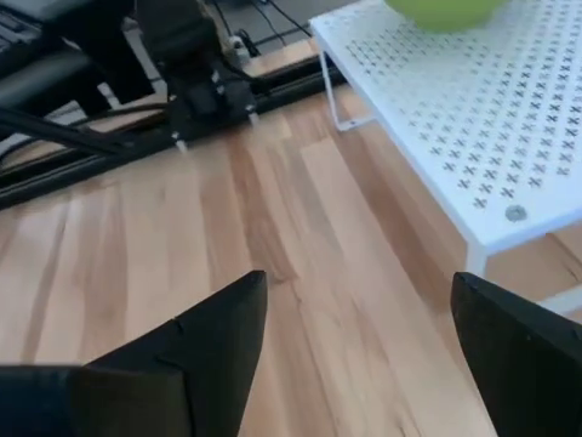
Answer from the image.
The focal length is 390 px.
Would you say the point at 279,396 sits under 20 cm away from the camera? No
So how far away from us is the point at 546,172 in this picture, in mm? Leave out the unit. 197
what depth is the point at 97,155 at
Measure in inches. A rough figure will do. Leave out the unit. 22
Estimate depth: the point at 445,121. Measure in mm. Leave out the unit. 244
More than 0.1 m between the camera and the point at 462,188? Yes
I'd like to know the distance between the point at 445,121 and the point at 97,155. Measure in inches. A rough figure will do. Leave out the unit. 19
